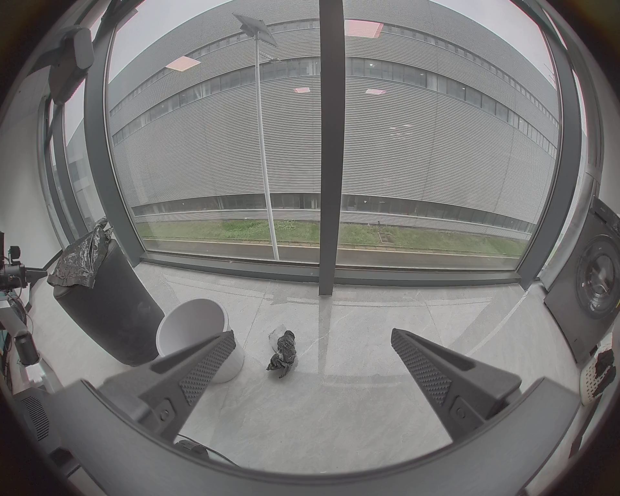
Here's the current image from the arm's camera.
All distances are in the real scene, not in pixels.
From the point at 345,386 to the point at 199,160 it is 108.0 cm.
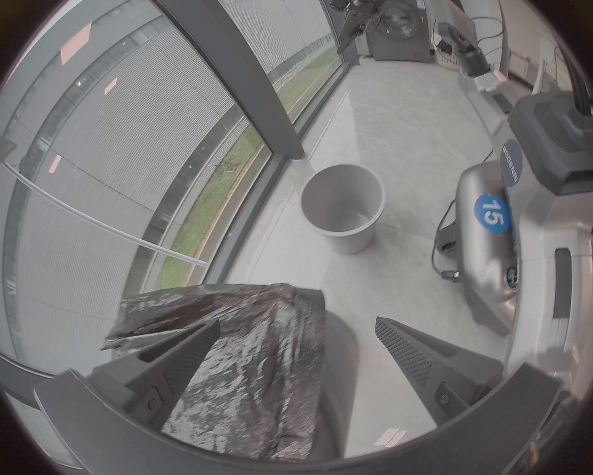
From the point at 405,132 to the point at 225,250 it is 109.3 cm.
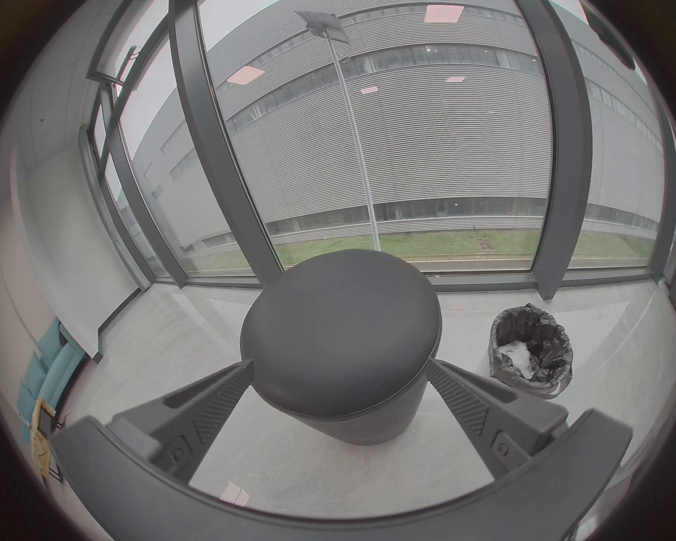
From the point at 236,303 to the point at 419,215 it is 120.4 cm.
